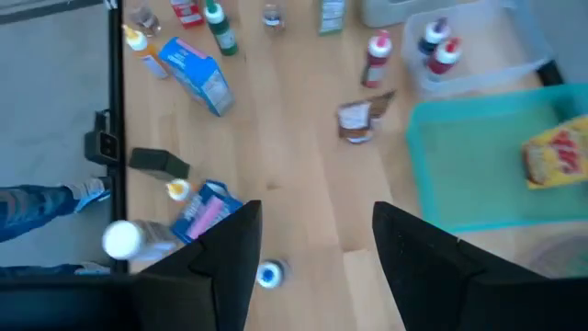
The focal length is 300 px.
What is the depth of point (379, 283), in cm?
42.9
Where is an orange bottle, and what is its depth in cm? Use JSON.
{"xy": [145, 51], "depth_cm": 47.7}
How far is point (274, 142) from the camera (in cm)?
50.1
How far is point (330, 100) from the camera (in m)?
0.514
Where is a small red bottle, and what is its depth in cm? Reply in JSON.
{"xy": [380, 42], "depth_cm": 42.1}
